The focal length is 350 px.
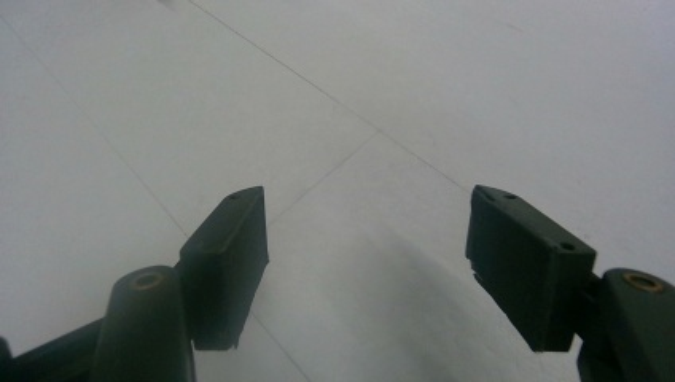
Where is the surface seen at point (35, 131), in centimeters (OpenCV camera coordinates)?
(-14.9, -2.9, 17.0)

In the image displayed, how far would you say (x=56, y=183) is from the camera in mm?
153

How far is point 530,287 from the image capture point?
0.239 feet

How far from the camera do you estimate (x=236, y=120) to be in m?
0.168

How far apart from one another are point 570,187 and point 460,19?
117 mm

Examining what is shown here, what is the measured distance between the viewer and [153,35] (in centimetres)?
20.4

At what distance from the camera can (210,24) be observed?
0.207m

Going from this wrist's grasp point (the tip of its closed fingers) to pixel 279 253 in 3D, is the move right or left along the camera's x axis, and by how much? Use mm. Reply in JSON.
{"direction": "left", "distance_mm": 31}

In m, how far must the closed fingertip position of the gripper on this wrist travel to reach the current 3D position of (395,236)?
0.028

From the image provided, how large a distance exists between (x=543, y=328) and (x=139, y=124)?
0.181 meters

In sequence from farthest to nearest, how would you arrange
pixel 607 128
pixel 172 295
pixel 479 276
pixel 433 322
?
pixel 607 128
pixel 433 322
pixel 479 276
pixel 172 295

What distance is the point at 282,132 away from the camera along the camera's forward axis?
16.2 centimetres

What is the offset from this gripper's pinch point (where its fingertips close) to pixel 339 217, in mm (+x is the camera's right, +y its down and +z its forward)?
(-8, 4, 27)

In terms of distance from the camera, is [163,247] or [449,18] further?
[449,18]

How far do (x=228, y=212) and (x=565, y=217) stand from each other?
0.420 ft

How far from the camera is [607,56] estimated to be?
0.180 meters

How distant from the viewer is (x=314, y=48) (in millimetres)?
192

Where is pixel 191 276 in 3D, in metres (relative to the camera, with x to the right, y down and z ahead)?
(-0.028, 0.017, 0.067)

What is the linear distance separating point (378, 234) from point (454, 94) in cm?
8.5

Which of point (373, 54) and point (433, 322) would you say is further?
point (373, 54)

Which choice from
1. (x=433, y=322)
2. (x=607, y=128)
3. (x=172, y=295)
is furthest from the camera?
(x=607, y=128)

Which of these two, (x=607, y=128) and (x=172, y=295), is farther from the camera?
(x=607, y=128)

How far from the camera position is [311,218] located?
0.456ft

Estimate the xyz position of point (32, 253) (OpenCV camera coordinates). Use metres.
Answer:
(-0.121, 0.025, 0.137)

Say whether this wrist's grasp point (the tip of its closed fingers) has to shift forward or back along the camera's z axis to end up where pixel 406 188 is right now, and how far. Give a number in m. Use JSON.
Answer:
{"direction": "forward", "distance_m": 0.032}

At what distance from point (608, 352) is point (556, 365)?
0.061 meters

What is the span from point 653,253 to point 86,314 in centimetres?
20.8
